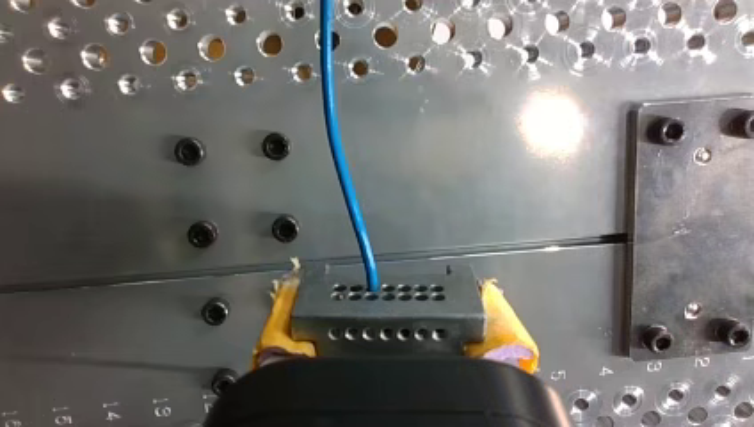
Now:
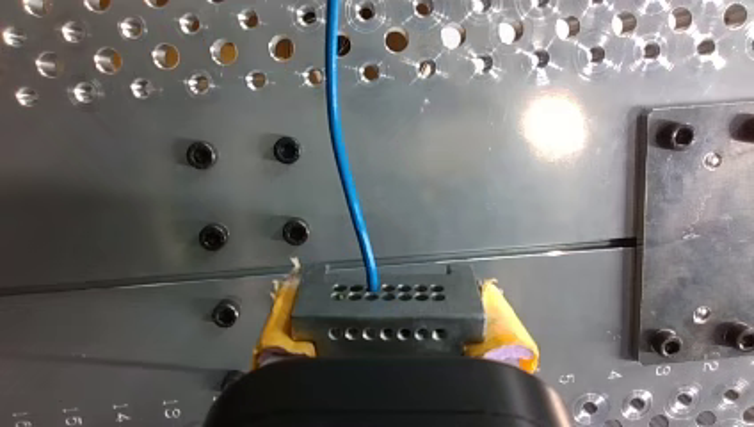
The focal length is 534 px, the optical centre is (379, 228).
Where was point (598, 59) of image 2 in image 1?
[588, 54]
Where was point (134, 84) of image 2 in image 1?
[121, 80]
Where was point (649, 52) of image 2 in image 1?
[639, 47]
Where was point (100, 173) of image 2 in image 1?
[88, 170]
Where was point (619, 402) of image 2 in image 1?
[611, 399]
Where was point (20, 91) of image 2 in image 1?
[7, 88]
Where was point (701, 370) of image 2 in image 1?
[692, 366]
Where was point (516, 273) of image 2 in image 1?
[511, 269]
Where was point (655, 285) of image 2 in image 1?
[646, 281]
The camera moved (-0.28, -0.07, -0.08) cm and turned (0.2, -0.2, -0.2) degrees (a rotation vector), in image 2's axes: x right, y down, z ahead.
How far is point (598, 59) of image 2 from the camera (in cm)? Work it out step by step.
Same point in image 1: (588, 54)
Lens distortion: small
With the camera's turn undone = (588, 54) rotated by (-0.2, 0.2, 0.2) degrees = (591, 57)
Shift in x = 591 - 598 = -7 px, too small to triangulate
Depth: about 19.2 cm
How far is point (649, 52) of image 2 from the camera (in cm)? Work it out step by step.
Same point in image 1: (639, 47)
Lens distortion: small
With the camera's turn undone = (639, 47) rotated by (-0.2, 0.2, 0.2) degrees = (642, 50)
Shift in x = 642 - 649 = -7 px, too small to triangulate
Depth: about 19.2 cm
